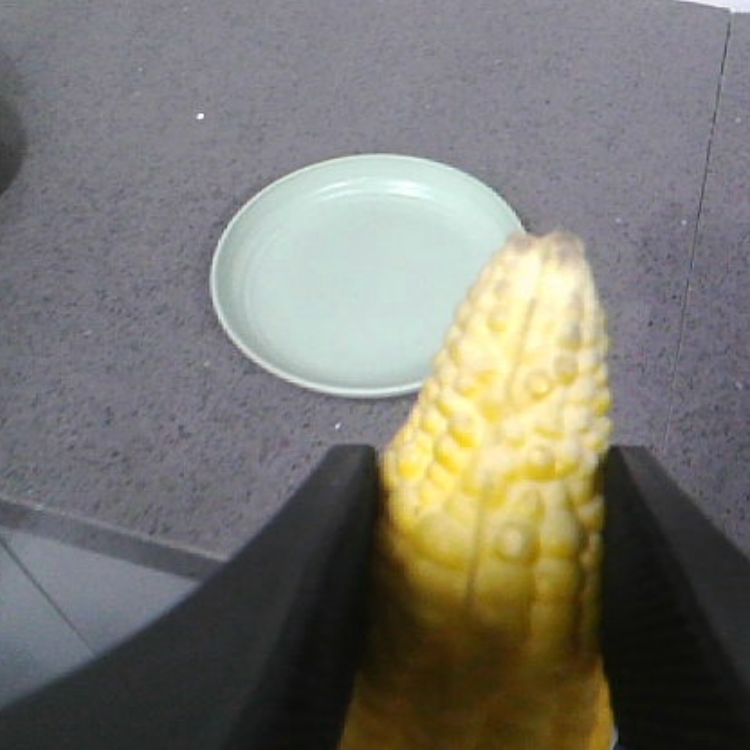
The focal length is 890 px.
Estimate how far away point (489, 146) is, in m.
0.674
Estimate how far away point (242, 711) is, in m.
0.062
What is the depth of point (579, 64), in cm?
74.7
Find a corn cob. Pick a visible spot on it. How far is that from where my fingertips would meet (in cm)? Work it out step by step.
Where the fingertips would meet: at (491, 510), depth ≈ 12.0 cm
Corn cob: at (482, 649), depth ≈ 10.1 cm
Forward = object depth - fingertip depth = 10.1 - 12.0 = -1.9 cm
Right of the fingertips ≈ -0.1 cm
Down from the fingertips ≈ 1.1 cm
Distance = √(forward² + right² + down²) = √((-1.9)² + (-0.1)² + 1.1²) = 2.2 cm
